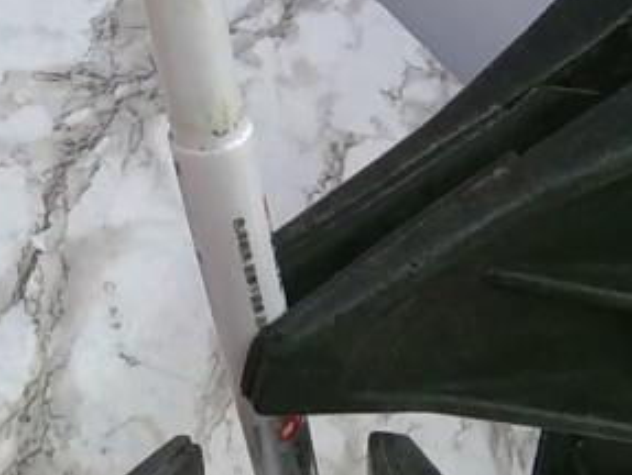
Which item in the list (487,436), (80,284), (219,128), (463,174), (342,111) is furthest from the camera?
(342,111)

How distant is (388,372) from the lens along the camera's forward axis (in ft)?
0.409

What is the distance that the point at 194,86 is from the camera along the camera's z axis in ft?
0.319

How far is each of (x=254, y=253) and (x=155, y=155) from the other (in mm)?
359

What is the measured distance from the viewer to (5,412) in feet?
1.110

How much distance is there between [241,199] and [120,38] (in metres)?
0.406

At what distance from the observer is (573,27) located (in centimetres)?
13.0

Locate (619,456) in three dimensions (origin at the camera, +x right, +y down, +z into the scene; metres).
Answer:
(0.186, 0.133, 0.512)

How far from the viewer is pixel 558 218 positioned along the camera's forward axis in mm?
121

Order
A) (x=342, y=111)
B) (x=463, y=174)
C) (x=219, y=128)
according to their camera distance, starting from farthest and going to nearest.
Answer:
(x=342, y=111)
(x=463, y=174)
(x=219, y=128)

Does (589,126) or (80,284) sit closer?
(589,126)

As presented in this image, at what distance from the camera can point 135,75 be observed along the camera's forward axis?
1.571 ft

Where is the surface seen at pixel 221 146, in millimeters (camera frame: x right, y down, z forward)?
(-11, -10, 101)

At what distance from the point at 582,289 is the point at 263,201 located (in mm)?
50

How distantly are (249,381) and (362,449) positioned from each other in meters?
0.339

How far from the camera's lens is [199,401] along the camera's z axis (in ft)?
1.303

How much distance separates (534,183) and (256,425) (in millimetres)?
52

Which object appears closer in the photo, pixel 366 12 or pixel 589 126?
pixel 589 126

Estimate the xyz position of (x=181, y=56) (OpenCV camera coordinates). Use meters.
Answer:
(-0.014, -0.019, 0.095)

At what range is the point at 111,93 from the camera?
461 mm

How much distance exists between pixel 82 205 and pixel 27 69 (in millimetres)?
77

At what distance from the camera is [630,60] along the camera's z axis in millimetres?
126

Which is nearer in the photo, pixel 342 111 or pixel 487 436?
pixel 487 436
